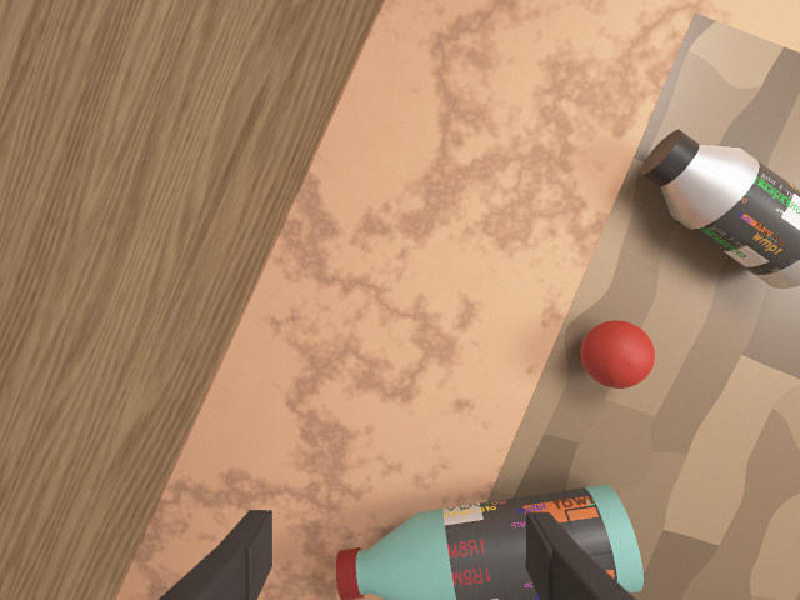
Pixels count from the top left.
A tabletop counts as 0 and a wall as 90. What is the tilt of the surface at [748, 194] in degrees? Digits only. 3
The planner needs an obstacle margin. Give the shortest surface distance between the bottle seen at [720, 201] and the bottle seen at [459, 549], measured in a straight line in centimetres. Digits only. 15.8
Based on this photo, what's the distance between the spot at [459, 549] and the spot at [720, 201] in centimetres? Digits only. 25.0
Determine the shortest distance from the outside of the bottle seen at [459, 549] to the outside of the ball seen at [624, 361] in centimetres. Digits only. 6.6
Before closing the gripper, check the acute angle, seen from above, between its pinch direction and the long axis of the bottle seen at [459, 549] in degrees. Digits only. 11
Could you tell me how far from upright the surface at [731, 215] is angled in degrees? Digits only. 57
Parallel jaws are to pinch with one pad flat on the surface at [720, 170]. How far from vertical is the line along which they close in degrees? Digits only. 29
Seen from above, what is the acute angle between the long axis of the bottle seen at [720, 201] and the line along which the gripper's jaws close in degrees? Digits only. 33
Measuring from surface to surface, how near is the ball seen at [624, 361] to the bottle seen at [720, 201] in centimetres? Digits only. 6.5
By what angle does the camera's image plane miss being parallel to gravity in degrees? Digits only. 82
